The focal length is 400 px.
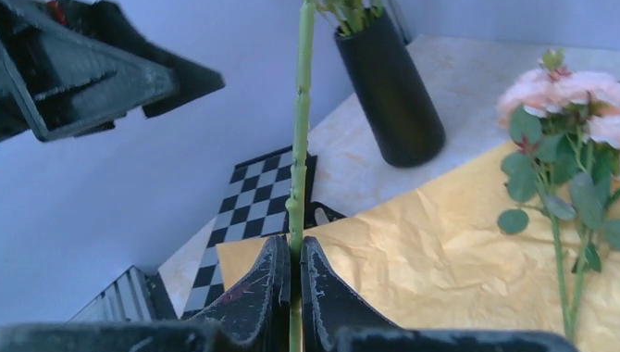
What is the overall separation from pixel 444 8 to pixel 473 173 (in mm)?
384

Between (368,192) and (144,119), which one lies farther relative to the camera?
(144,119)

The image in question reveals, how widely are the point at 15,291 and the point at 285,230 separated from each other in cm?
49.2

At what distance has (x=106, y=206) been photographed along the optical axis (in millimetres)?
694

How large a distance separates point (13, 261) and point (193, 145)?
0.352 m

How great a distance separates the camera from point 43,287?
68.4 centimetres

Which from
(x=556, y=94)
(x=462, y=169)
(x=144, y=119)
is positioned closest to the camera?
(x=556, y=94)

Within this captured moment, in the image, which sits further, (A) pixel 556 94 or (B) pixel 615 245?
(A) pixel 556 94

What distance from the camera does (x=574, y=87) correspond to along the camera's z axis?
41.8 cm

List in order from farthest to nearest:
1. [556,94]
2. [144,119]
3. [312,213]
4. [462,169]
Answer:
[144,119]
[312,213]
[462,169]
[556,94]

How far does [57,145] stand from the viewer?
626 millimetres

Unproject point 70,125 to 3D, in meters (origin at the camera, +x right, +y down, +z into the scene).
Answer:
(-0.144, -0.030, 0.239)

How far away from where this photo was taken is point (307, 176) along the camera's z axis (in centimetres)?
67.5

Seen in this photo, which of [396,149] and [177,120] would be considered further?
[177,120]

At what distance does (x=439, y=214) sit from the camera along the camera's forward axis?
0.498 meters

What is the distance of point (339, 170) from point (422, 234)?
212mm

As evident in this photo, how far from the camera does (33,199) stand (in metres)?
0.632

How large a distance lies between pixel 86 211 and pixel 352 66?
1.677ft

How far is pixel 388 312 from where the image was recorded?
0.426 meters

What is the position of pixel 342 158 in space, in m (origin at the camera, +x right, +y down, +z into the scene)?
(0.055, -0.028, 0.678)

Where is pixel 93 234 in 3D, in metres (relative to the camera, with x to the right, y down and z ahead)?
(-0.384, 0.105, 0.700)

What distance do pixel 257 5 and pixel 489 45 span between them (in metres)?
0.409

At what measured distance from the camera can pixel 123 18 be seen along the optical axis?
334 millimetres
